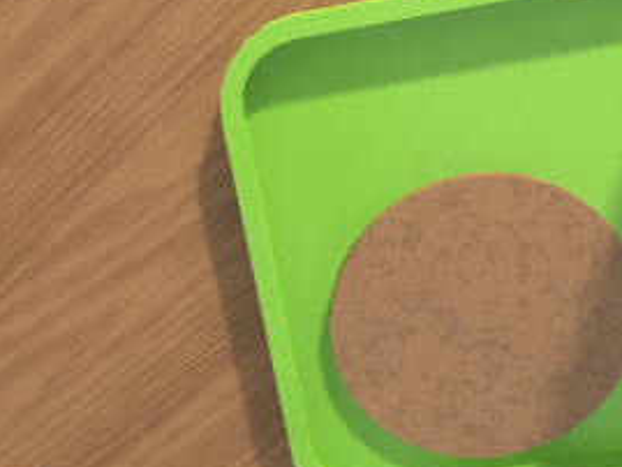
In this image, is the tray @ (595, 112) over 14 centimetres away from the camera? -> Yes
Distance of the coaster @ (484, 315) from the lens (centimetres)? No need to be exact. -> It's about 23 centimetres away.
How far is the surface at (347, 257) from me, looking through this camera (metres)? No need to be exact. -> It's 0.22 metres away.
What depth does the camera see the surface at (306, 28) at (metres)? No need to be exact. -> About 0.20 metres.
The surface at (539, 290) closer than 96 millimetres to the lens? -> No
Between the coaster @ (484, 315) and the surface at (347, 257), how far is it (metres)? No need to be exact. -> They're about 0.04 metres apart.
